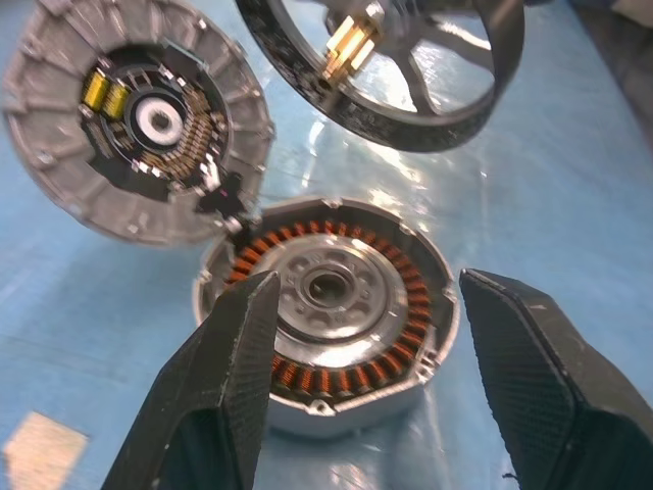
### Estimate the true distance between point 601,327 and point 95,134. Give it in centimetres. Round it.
22 centimetres.

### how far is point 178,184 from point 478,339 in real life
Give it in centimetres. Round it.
11 centimetres.

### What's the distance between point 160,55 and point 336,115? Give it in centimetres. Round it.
7 centimetres.

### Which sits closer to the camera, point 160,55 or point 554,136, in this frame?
Point 160,55.

